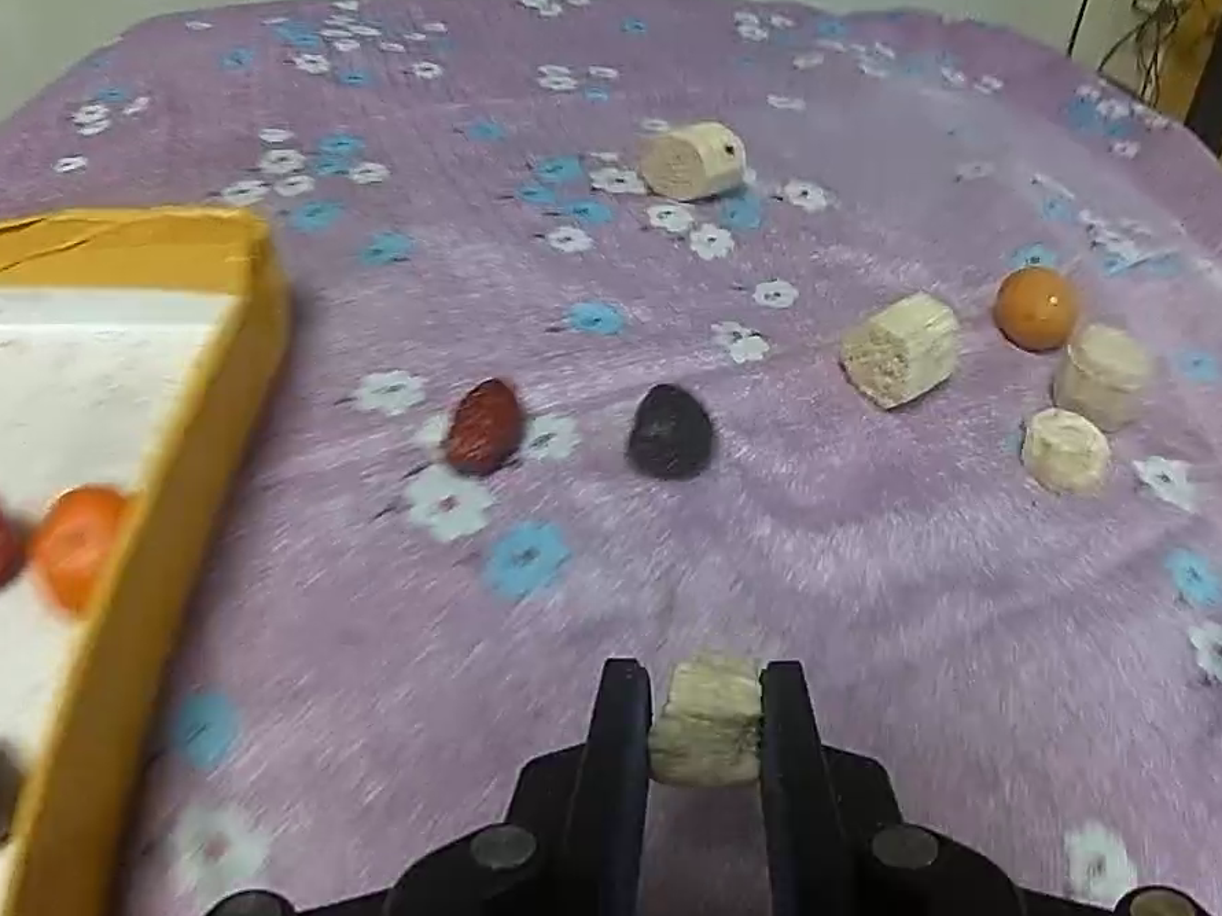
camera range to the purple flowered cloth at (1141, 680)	19.6 cm
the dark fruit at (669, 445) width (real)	2.3 cm
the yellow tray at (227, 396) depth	19.0 cm
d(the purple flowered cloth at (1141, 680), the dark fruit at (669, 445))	14.1 cm
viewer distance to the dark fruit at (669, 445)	22.3 cm
